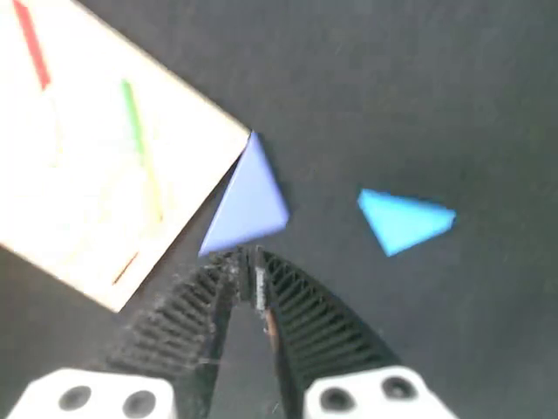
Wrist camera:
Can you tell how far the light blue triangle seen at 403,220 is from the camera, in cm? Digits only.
20.5
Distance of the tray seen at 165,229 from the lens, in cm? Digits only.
20.6
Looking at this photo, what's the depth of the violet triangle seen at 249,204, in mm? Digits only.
202
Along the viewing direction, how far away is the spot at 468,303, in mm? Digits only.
227
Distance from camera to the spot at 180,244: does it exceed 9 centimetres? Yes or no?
yes
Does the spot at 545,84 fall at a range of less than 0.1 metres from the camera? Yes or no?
no
